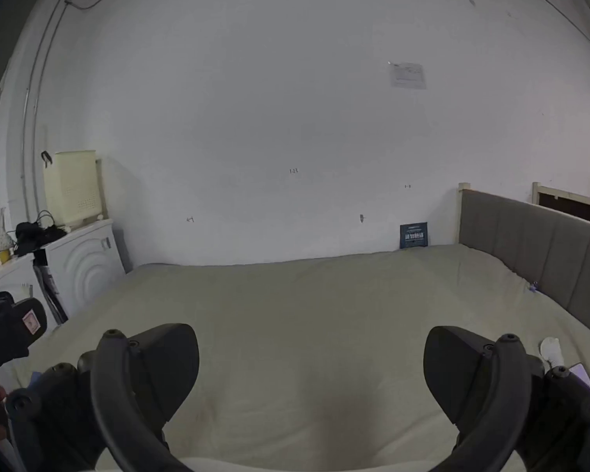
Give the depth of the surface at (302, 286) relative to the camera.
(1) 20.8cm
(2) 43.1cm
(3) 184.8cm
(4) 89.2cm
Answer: (4) 89.2cm
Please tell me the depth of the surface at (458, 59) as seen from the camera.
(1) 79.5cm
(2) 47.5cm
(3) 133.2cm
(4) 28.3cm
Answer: (1) 79.5cm
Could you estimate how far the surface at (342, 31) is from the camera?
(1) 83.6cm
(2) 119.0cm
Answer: (1) 83.6cm
